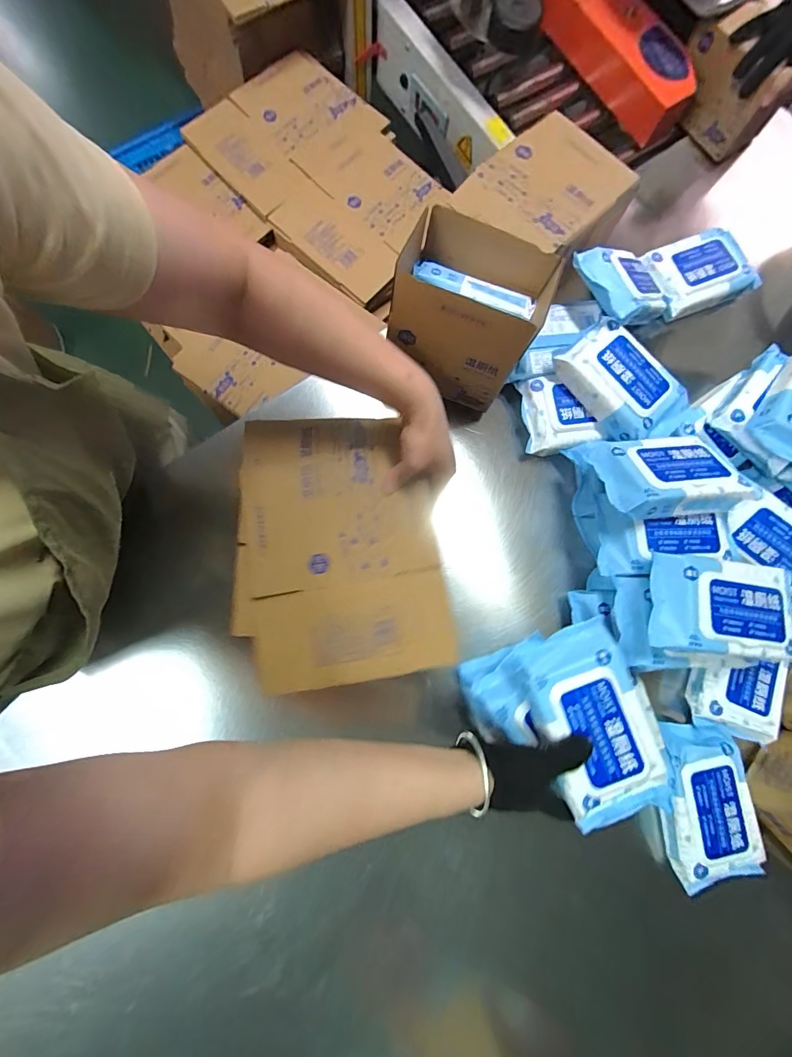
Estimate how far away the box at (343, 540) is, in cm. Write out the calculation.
Opposite edges: (343, 419), (343, 686)
Physical size ≈ 29.9 cm
Apparent size = 686 - 419 = 267 px
Focal length ≈ 400 px
Depth = focal length * physical size / apparent size = 400 * 29.9 / 267 = 44.8 cm
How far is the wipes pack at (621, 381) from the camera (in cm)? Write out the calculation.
Opposite edges: (587, 332), (669, 434)
Physical size ≈ 17.3 cm
Apparent size = sqrt((669 - 587)^2 + (434 - 332)^2) = 131 px
Depth = focal length * physical size / apparent size = 400 * 17.3 / 131 = 52.8 cm
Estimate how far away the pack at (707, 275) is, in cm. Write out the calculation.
Opposite edges: (663, 314), (760, 279)
Physical size ≈ 15.6 cm
Apparent size = sqrt((760 - 663)^2 + (314 - 279)^2) = 103 px
Depth = focal length * physical size / apparent size = 400 * 15.6 / 103 = 60.6 cm
